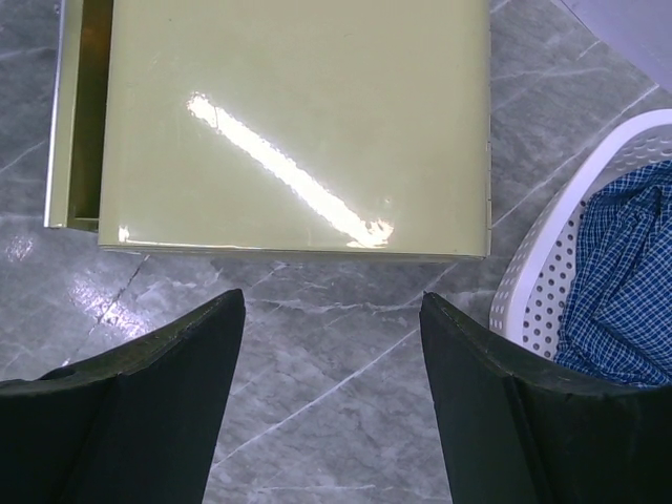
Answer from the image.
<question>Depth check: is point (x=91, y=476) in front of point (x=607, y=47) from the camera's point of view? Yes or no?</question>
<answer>yes</answer>
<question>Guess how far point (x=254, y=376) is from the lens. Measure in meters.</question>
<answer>0.329</answer>
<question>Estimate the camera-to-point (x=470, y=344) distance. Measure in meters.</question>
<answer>0.093</answer>
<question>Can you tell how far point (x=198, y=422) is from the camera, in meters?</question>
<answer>0.105</answer>
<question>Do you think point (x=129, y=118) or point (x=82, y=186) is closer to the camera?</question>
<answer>point (x=129, y=118)</answer>
